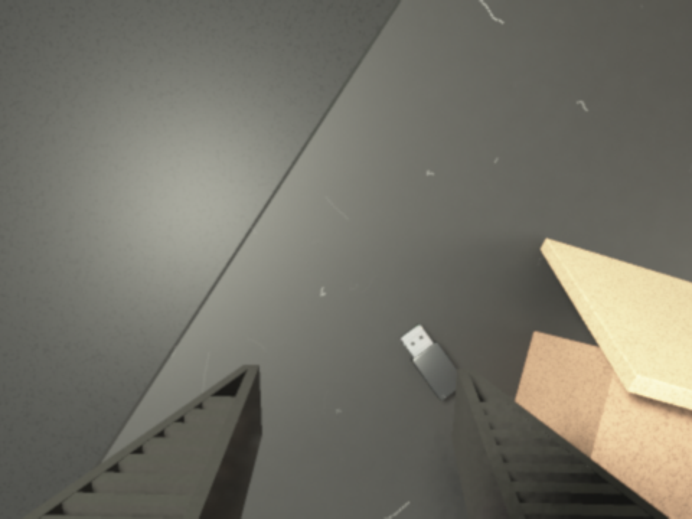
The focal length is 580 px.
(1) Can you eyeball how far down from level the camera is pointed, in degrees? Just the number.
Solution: 85
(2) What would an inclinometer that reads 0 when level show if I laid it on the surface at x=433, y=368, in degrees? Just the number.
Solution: 0
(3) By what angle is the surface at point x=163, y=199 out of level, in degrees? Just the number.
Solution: 0
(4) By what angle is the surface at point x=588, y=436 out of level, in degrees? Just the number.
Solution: 89
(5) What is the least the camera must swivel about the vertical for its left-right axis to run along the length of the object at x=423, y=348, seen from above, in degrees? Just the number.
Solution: 54
